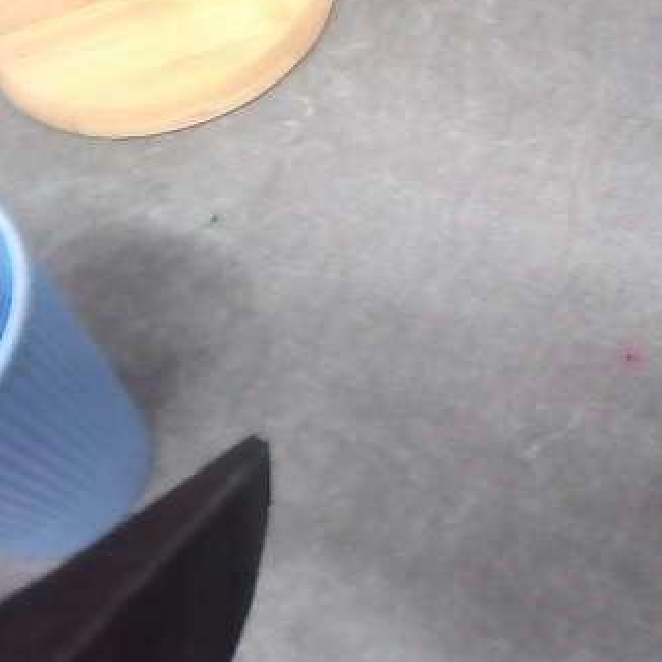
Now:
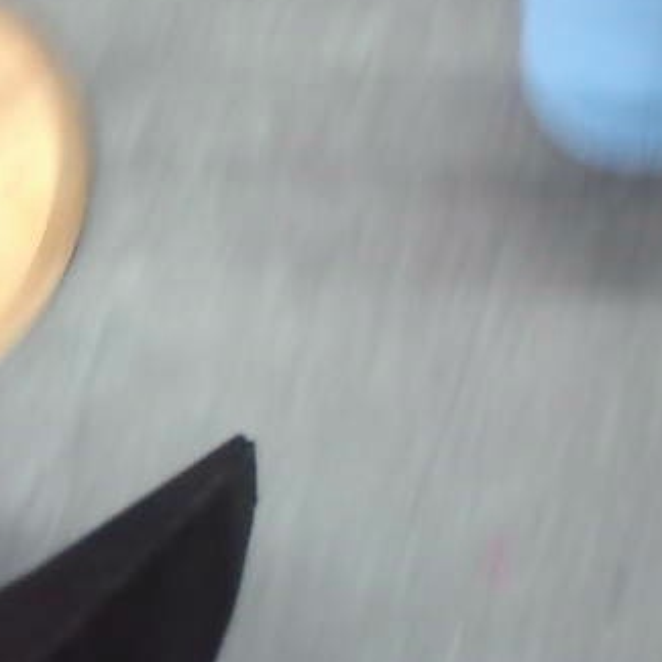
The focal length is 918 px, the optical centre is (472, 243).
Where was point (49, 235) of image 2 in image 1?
[291, 34]
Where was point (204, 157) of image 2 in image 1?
[432, 18]
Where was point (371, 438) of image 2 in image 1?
[535, 240]
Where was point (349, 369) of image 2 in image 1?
[525, 185]
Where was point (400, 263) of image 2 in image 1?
[587, 118]
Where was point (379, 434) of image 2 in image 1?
[543, 238]
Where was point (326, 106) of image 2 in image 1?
[546, 3]
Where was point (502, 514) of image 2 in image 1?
[647, 319]
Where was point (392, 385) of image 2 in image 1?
[562, 204]
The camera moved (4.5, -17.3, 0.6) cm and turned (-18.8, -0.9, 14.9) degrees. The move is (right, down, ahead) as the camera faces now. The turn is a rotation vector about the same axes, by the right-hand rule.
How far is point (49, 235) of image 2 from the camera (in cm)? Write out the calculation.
Match in image 1: (291, 34)
Lens distortion: small
Corrected for the turn = (291, 34) rotated by (18.8, 0.9, -14.9) degrees = (187, -254)
Disparity in y = -254 − 235 = -489 px
Pixels from centre = -254 − 243 = -497 px
Depth = (focal length × move down − pixels from centre × move ahead) ÷ disparity = (918 × (-17.3) − (-497) × 0.6) ÷ (-489) = (-15881.4 − (-298.2)) ÷ (-489) = -15583.2 ÷ (-489) = 31.9 cm
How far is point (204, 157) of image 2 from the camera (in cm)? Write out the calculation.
Match in image 1: (432, 18)
Lens distortion: small
Corrected for the turn = (432, 18) rotated by (18.8, 0.9, -14.9) degrees = (334, -319)
Disparity in y = -319 − 157 = -476 px
Pixels from centre = -319 − 243 = -562 px
Depth = (focal length × move down − pixels from centre × move ahead) ÷ disparity = (918 × (-17.3) − (-562) × 0.6) ÷ (-476) = (-15881.4 − (-337.2)) ÷ (-476) = -15544.2 ÷ (-476) = 32.7 cm
